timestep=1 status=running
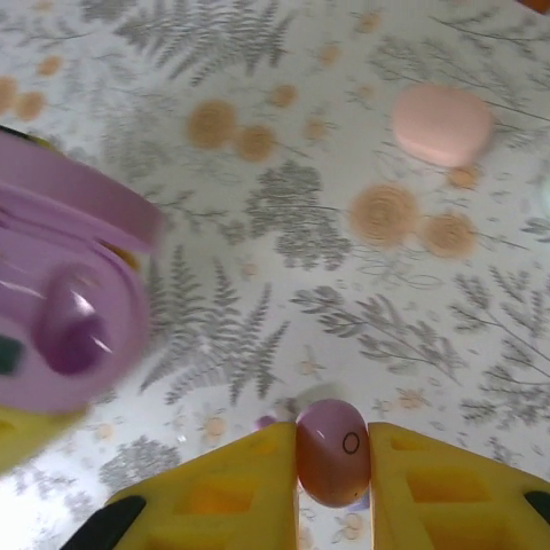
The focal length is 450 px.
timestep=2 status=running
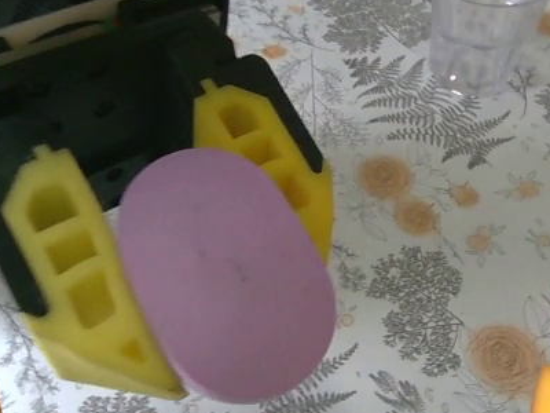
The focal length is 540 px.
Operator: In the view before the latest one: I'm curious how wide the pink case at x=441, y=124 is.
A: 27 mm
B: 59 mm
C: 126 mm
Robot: B
